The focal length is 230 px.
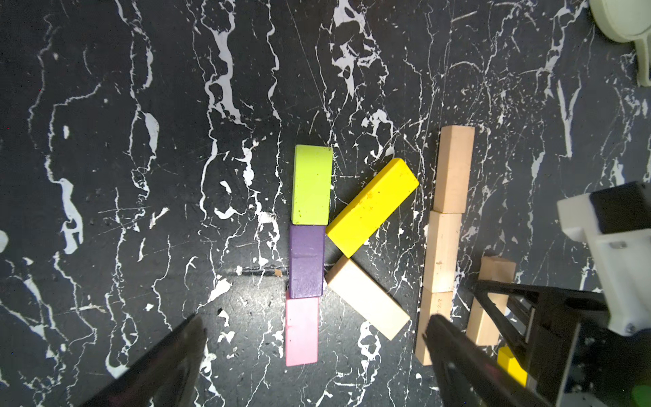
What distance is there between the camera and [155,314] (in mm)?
188

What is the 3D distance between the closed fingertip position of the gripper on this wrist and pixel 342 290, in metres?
0.114

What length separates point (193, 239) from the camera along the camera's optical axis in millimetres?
186

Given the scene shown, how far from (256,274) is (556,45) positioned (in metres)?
0.364

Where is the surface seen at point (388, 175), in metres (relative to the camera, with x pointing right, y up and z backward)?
(0.060, 0.019, -0.197)

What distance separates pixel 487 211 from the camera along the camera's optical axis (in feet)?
0.795

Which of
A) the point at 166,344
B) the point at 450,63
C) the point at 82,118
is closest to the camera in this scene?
the point at 166,344

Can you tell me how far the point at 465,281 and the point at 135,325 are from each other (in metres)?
0.318

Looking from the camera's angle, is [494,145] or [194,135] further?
[494,145]

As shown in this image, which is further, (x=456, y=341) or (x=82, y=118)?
(x=82, y=118)

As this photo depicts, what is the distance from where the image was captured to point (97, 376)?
186mm

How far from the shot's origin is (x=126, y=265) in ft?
0.588

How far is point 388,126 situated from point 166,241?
0.209m

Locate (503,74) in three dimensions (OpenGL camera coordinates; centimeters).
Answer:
(18.2, 11.5, -22.3)

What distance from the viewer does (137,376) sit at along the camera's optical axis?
6.3 cm

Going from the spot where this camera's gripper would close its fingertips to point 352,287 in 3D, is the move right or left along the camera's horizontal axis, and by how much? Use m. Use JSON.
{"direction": "right", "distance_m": 0.030}

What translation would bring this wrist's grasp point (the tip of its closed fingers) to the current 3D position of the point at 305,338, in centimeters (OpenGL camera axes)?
(-1.2, -6.5, -10.7)

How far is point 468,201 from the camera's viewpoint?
0.236 meters

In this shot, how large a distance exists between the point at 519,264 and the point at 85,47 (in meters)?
0.439

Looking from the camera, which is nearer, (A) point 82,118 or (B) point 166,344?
(B) point 166,344

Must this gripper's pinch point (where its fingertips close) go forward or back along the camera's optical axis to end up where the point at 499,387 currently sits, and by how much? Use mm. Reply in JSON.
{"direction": "back", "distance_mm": 35}

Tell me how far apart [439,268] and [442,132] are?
0.402 ft

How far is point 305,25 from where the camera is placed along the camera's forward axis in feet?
0.596

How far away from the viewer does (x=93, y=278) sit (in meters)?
0.176

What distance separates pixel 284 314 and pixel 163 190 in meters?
0.143

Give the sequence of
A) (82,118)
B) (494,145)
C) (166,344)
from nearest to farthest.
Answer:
1. (166,344)
2. (82,118)
3. (494,145)

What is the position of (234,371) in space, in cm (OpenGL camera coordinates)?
(-7.8, -14.8, -20.9)
